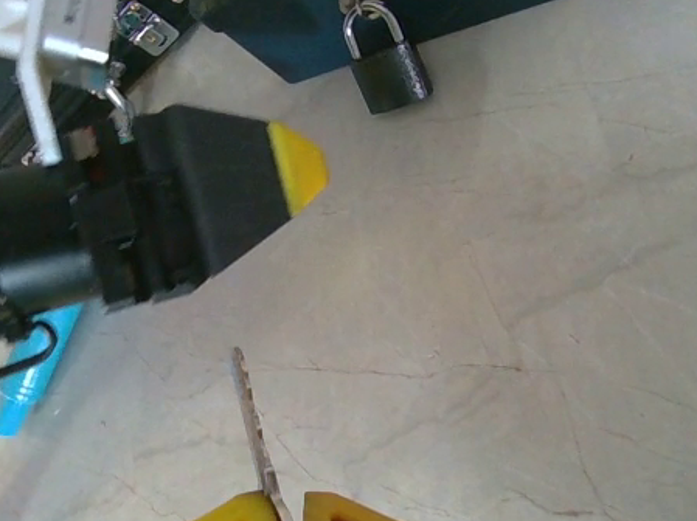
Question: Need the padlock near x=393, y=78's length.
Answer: ~0.050 meters.

